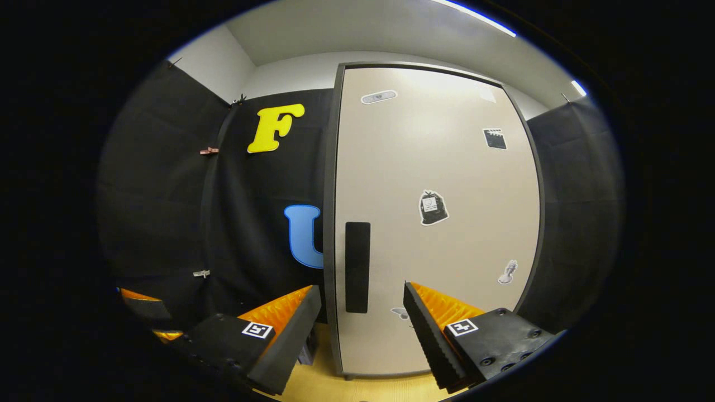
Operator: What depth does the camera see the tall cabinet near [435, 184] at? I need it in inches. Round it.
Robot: 9 inches
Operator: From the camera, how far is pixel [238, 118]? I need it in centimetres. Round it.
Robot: 74 centimetres
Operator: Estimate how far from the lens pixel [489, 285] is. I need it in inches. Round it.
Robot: 8 inches
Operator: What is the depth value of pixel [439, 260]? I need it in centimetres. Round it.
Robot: 21 centimetres
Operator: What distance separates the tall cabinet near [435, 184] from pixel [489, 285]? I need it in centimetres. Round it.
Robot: 20 centimetres
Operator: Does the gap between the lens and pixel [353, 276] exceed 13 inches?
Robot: No
